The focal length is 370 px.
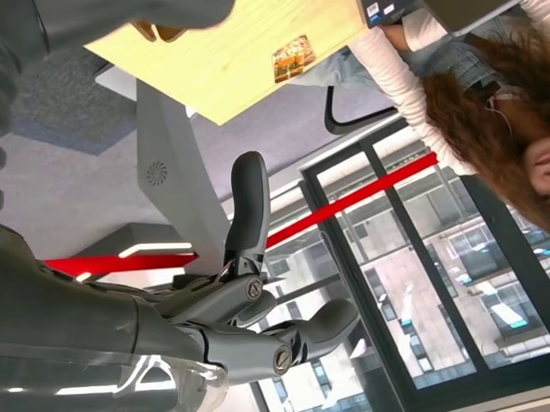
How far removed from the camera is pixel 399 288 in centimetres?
356.1

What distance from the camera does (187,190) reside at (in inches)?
52.06

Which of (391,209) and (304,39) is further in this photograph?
(391,209)

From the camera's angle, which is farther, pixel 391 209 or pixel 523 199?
pixel 391 209

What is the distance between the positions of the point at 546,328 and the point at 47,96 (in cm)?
384.7

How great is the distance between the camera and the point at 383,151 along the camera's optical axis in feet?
12.69

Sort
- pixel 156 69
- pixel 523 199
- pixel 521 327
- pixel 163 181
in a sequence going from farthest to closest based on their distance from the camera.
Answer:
pixel 521 327 → pixel 163 181 → pixel 523 199 → pixel 156 69

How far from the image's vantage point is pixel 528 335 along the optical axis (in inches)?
124.56

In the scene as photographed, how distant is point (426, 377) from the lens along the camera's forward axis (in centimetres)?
339.0

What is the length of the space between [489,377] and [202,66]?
3.69 metres

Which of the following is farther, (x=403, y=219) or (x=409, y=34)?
(x=403, y=219)

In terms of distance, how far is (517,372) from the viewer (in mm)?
3150

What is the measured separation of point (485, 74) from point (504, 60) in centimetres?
3.9

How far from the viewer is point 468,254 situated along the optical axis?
3385mm

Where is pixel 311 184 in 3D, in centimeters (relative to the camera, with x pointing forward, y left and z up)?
(394.6, -37.8, 23.1)

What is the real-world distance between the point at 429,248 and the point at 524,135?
9.598 ft

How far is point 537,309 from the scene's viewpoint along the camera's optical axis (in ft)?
10.34

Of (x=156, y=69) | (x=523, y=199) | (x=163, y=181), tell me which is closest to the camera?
(x=156, y=69)

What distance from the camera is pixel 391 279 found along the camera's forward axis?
3593mm

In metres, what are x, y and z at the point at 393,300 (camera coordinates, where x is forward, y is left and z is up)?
(3.564, -1.115, -0.901)

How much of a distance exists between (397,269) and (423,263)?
0.766 feet

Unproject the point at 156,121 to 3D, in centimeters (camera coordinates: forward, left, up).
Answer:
(139.5, 45.3, 32.5)

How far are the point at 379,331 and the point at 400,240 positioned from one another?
2.922ft
